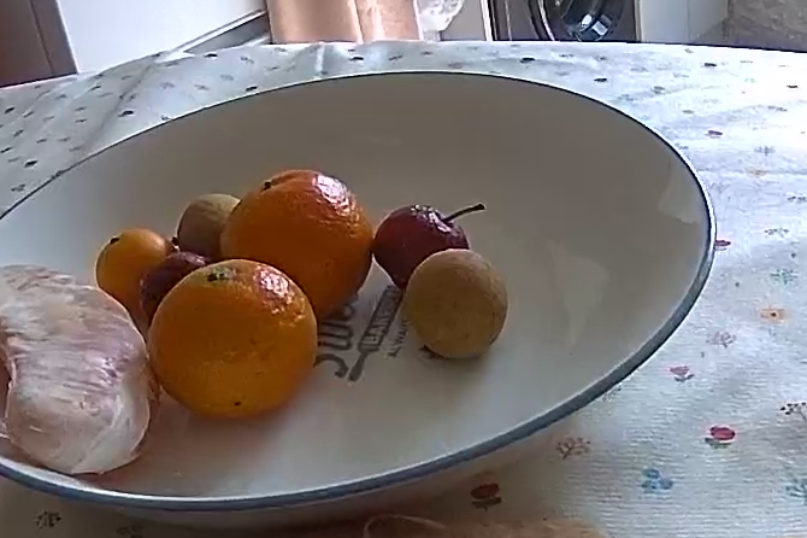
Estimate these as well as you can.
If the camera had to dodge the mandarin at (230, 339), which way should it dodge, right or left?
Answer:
Right.
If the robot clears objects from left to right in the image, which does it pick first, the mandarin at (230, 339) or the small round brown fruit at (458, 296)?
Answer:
The mandarin.
